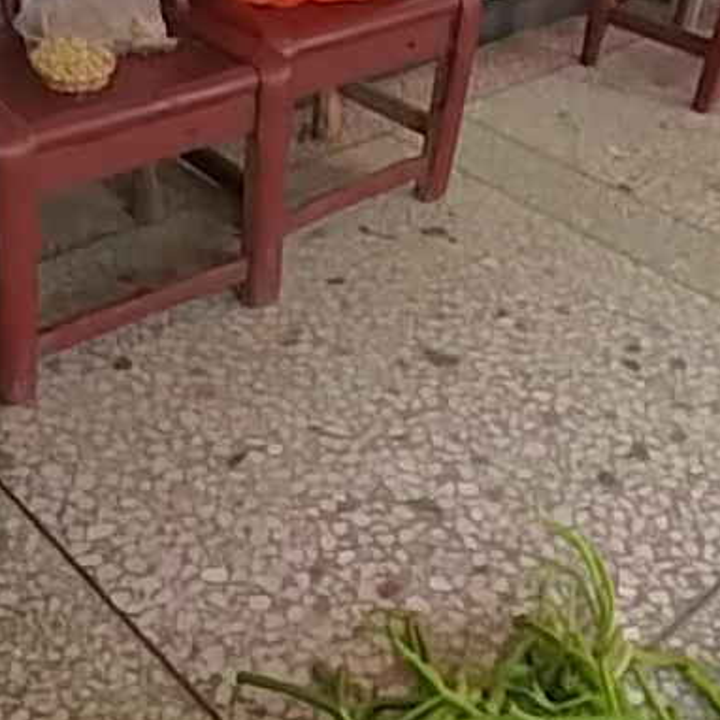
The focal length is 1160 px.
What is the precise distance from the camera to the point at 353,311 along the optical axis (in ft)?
4.779

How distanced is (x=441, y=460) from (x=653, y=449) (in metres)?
0.240

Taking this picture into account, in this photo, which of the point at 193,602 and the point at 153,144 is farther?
the point at 153,144

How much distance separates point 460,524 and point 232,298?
42.3 centimetres

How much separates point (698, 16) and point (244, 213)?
1.652 meters

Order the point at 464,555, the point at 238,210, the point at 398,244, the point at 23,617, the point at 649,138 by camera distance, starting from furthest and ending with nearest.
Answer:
the point at 649,138 > the point at 398,244 > the point at 238,210 > the point at 464,555 > the point at 23,617

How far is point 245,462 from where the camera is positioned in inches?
47.61

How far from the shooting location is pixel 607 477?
126.7 cm

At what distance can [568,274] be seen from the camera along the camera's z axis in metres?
1.571

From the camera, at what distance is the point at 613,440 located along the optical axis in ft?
4.304

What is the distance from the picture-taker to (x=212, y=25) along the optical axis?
4.228ft

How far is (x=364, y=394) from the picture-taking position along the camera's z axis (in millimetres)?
1315

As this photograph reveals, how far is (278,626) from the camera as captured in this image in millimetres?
1052

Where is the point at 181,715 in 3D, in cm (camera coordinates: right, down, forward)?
(-14.7, 29.0, 97.4)

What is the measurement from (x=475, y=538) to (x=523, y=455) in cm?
15.1

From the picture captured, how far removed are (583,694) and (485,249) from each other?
2.547 ft

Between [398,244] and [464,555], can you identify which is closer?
[464,555]

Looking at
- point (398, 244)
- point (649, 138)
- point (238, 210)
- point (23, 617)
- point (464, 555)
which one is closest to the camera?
point (23, 617)

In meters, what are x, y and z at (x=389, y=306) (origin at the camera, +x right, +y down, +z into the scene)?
(0.036, -0.069, 1.473)

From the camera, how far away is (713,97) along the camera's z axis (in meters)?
2.126

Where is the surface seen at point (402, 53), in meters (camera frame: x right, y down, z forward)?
(0.057, -0.406, 1.519)

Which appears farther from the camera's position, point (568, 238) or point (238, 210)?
point (568, 238)

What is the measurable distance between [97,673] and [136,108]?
548 millimetres
